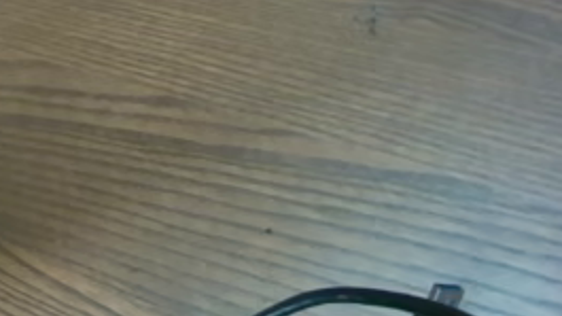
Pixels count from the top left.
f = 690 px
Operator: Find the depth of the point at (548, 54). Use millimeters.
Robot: Somewhere near 381 millimeters.
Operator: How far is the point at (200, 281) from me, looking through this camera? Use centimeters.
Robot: The point at (200, 281) sits about 37.1 centimeters away.
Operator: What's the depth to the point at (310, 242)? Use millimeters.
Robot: Approximately 368 millimeters.
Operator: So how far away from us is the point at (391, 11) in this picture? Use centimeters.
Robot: I'd say 40.6 centimeters.
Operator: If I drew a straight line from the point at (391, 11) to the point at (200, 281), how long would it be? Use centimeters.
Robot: The distance is about 18.3 centimeters.
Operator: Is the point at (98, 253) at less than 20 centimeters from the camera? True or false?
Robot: false
